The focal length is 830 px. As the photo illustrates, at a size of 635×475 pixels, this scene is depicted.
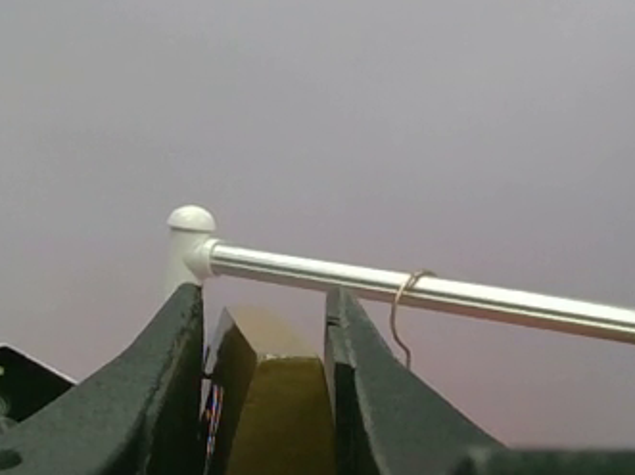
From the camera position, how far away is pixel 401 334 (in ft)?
2.28

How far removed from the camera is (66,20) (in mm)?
625

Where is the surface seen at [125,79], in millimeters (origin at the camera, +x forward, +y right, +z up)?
(637, -149, 123)

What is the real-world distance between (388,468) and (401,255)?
618mm

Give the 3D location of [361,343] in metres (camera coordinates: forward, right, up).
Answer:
(0.115, 0.006, -0.015)

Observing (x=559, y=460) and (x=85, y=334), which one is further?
(x=85, y=334)

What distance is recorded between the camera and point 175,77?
2.108ft

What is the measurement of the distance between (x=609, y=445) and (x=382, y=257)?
0.27 m

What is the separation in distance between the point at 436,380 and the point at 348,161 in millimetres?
199

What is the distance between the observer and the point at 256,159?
660 millimetres

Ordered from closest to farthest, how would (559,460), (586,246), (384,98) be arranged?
(559,460), (384,98), (586,246)

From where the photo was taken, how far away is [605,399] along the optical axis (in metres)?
0.73

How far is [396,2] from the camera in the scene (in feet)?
2.17

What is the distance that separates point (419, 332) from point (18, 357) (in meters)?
0.45

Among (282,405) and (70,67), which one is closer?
(282,405)

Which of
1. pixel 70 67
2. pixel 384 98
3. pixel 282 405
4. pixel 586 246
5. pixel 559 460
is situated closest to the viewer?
pixel 559 460

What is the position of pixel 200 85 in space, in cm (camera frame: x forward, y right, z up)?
(64.6, -9.2, 12.0)

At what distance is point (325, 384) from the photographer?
0.11 metres

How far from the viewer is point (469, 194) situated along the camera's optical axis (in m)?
0.69

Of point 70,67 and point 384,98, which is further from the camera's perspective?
point 384,98

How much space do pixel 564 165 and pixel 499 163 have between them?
0.191 feet

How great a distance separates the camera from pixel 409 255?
2.258 feet

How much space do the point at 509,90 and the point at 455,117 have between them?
2.02 inches
